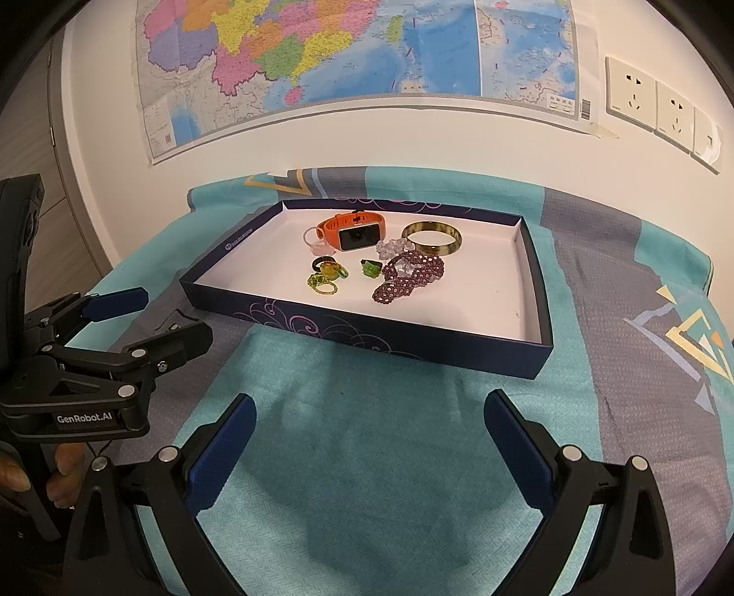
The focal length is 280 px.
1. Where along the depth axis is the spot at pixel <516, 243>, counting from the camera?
26.4 cm
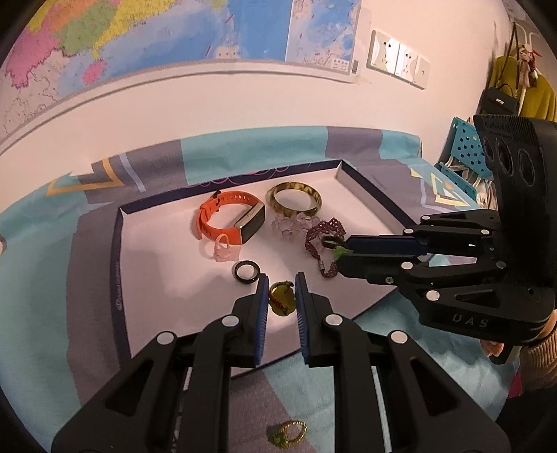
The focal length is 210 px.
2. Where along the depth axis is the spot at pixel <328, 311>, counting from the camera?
8.7 cm
